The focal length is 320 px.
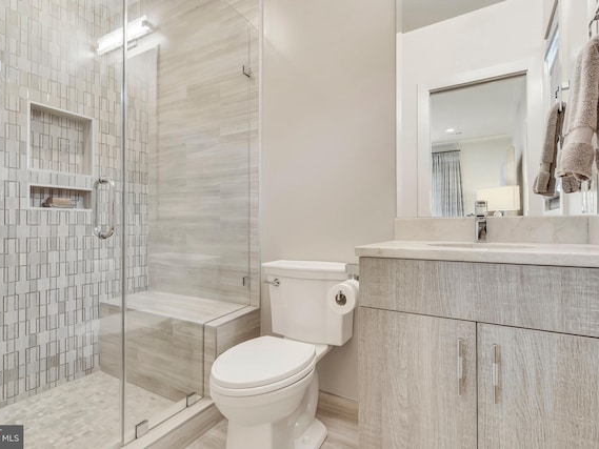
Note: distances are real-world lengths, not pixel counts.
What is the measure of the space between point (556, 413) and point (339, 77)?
160 centimetres

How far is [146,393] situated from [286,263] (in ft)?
3.12

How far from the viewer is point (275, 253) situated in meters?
1.90

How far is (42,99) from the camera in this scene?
5.43 feet

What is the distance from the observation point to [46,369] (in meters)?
1.63

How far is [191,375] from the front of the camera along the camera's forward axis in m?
1.66

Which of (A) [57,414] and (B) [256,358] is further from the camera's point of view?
(A) [57,414]

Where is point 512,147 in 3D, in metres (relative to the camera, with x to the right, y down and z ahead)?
(0.91, -0.33, 1.40)

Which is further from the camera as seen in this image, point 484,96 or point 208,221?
point 208,221

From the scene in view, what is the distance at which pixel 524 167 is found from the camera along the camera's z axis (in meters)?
1.38

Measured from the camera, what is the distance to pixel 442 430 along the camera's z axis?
3.22 feet

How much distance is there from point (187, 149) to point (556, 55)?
6.02ft

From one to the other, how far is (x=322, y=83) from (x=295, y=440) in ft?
5.80

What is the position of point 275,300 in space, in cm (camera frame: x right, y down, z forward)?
(-13, 40, 167)

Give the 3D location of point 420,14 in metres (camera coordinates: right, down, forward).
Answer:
(0.57, -1.00, 1.53)

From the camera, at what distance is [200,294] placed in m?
1.95

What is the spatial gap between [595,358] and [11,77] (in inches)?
97.9

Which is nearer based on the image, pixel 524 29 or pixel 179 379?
pixel 524 29

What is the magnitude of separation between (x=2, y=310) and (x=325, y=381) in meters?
1.64

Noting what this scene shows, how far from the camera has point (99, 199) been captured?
1749 mm

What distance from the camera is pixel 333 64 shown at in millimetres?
1719
